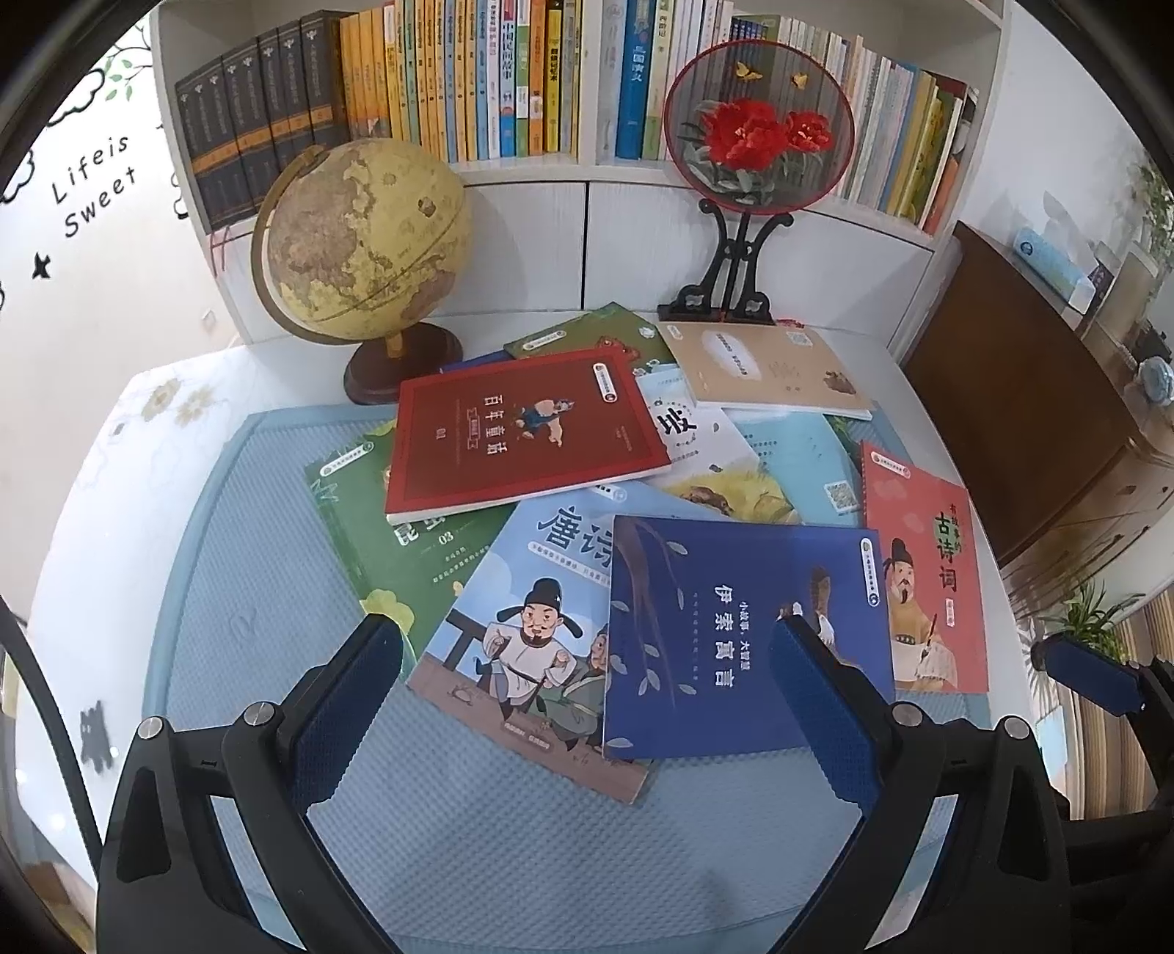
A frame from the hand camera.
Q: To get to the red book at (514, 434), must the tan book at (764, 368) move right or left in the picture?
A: left
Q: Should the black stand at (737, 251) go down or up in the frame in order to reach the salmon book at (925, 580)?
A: down
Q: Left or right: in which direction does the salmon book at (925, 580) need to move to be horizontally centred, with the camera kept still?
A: left
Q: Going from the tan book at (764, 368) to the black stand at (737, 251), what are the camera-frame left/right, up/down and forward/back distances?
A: 1.7 centimeters left, 14.3 centimeters up, 0.1 centimeters forward
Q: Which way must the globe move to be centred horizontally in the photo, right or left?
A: right
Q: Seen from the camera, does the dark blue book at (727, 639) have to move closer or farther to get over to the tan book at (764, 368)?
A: farther
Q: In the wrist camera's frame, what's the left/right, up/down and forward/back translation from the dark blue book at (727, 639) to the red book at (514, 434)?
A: 15.6 centimeters left, 14.9 centimeters up, 9.5 centimeters forward
